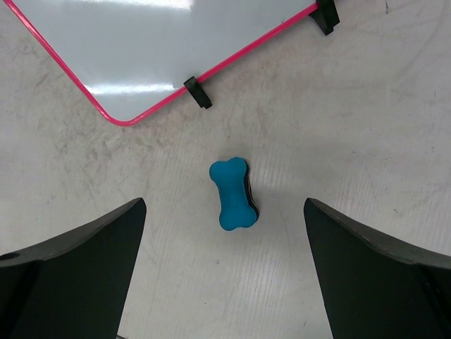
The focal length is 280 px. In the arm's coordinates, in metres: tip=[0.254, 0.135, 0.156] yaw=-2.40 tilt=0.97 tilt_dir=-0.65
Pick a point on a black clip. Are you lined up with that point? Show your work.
Black clip: at (192, 84)
Going straight down, the gripper lands at: (259, 198)
Offset right in the image ≈ -0.060 m
Offset up in the image ≈ 0.113 m
Image right, in the arm's axes = (cos(yaw), sin(yaw)) = (cos(-2.40), sin(-2.40)) = (-0.737, -0.675)
Image up, in the arm's axes = (-sin(yaw), cos(yaw)) = (0.675, -0.737)
Move = offset right × image right + offset up × image up = -0.060 × (-0.737, -0.675) + 0.113 × (0.675, -0.737) = (0.120, -0.043) m
New position = tip + move = (0.254, 0.135) + (0.120, -0.043) = (0.374, 0.092) m
Length of the move = √(0.120² + (-0.043)²) = 0.127 m
Lined up (within 0.02 m)? 0.127 ≥ 0.02, so no
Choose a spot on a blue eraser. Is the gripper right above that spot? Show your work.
Blue eraser: at (229, 174)
Going straight down, the gripper lands at: (259, 198)
Offset right in the image ≈ -0.027 m
Offset up in the image ≈ 0.024 m
Image right, in the arm's axes = (cos(yaw), sin(yaw)) = (cos(-2.40), sin(-2.40)) = (-0.737, -0.675)
Image up, in the arm's axes = (-sin(yaw), cos(yaw)) = (0.675, -0.737)
Move = offset right × image right + offset up × image up = -0.027 × (-0.737, -0.675) + 0.024 × (0.675, -0.737) = (0.036, 0.001) m
New position = tip + move = (0.254, 0.135) + (0.036, 0.001) = (0.290, 0.136) m
Length of the move = √(0.036² + 0.001²) = 0.036 m
Lined up (within 0.02 m)? 0.036 ≥ 0.02, so no
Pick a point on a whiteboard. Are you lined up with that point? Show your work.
Whiteboard: at (129, 52)
Going straight down, the gripper lands at: (259, 198)
Offset right in the image ≈ -0.114 m
Offset up in the image ≈ 0.139 m
Image right, in the arm's axes = (cos(yaw), sin(yaw)) = (cos(-2.40), sin(-2.40)) = (-0.737, -0.675)
Image up, in the arm's axes = (-sin(yaw), cos(yaw)) = (0.675, -0.737)
Move = offset right × image right + offset up × image up = -0.114 × (-0.737, -0.675) + 0.139 × (0.675, -0.737) = (0.178, -0.025) m
New position = tip + move = (0.254, 0.135) + (0.178, -0.025) = (0.432, 0.110) m
Length of the move = √(0.178² + (-0.025)²) = 0.180 m
Lined up (within 0.02 m)? 0.180 ≥ 0.02, so no
